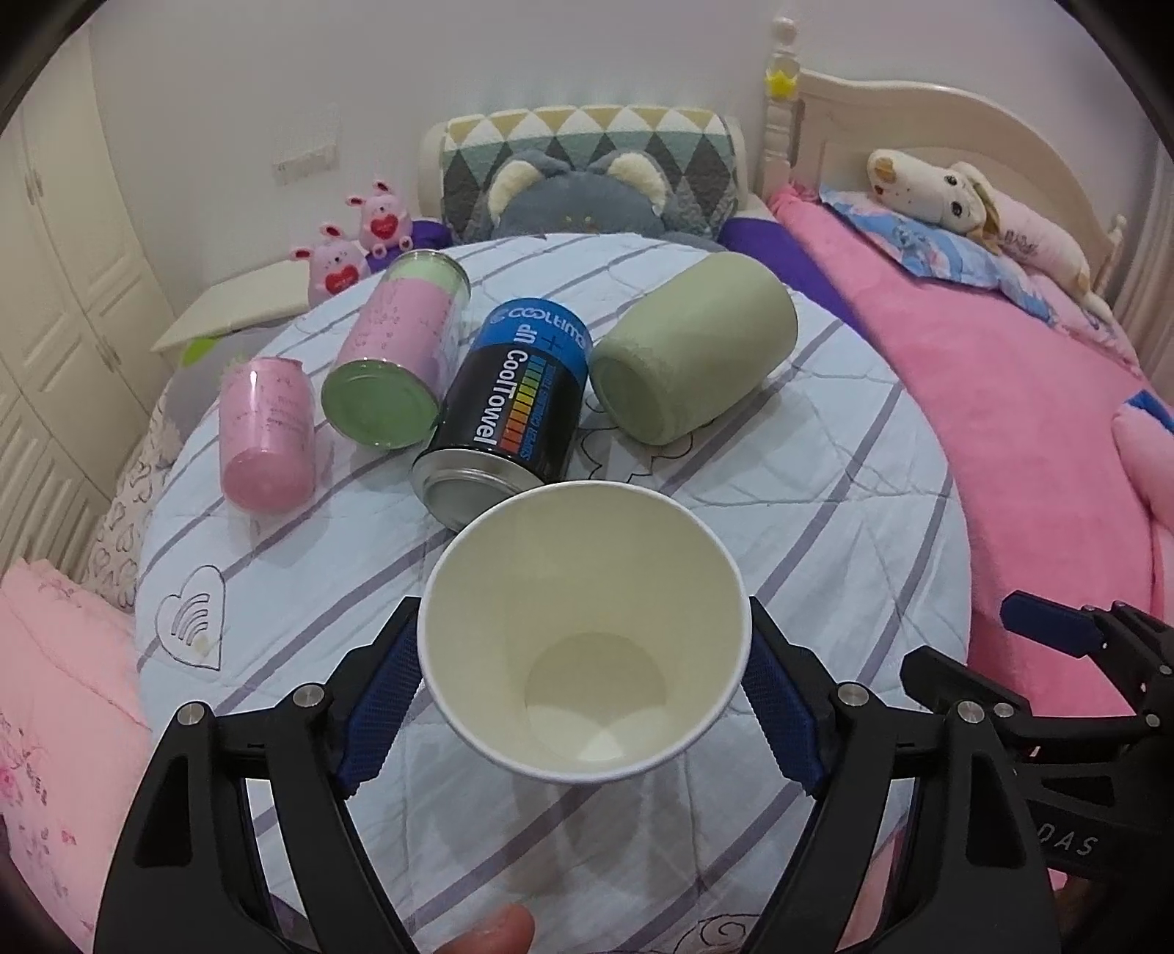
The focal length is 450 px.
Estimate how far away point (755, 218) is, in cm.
80.3
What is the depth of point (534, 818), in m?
0.13
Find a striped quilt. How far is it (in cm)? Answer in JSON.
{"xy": [825, 485], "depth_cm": 20.8}
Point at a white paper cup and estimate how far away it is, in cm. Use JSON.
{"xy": [585, 624], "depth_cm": 15.8}
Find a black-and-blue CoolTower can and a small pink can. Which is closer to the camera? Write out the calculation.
Black-and-blue CoolTower can: at (503, 439), depth ≈ 16.4 cm
Small pink can: at (266, 395), depth ≈ 19.7 cm
Compare the depths: 16.4 < 19.7
Closer to the camera: black-and-blue CoolTower can
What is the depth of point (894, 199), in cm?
70.0
